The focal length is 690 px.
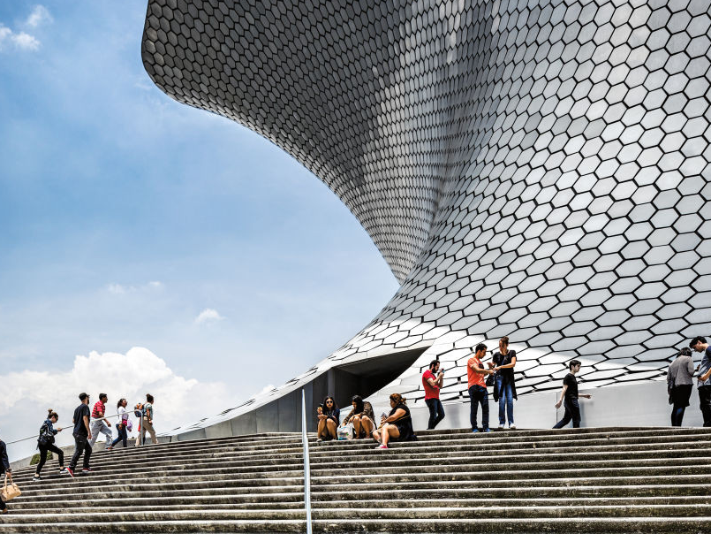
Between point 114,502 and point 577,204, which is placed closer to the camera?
point 114,502

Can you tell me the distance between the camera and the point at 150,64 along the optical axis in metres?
19.6

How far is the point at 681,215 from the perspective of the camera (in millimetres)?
10086

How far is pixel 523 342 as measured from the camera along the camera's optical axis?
10045 mm

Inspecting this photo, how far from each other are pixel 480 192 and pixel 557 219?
5.98 feet

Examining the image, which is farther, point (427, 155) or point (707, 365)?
point (427, 155)

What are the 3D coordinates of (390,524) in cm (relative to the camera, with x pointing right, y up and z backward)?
(21, -150, -405)

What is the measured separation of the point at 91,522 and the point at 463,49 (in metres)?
11.6

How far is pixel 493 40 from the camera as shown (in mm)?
13033

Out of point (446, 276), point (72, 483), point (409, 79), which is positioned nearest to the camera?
point (72, 483)

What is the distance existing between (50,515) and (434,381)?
394 centimetres

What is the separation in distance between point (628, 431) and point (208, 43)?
52.1 ft

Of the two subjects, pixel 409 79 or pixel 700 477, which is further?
pixel 409 79

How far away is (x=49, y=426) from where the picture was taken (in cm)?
768

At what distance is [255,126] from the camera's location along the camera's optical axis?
2125cm

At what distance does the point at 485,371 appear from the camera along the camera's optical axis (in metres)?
6.90

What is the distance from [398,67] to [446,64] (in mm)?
1794

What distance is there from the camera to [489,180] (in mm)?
12562

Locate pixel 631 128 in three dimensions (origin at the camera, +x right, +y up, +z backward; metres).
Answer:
(4.38, 2.19, -10.93)

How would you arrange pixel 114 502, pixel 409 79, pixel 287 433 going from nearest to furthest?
pixel 114 502 → pixel 287 433 → pixel 409 79

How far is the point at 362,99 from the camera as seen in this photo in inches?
680

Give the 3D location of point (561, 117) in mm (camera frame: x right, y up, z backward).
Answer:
(3505, 2554, -11736)

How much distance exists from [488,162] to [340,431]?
6.99m
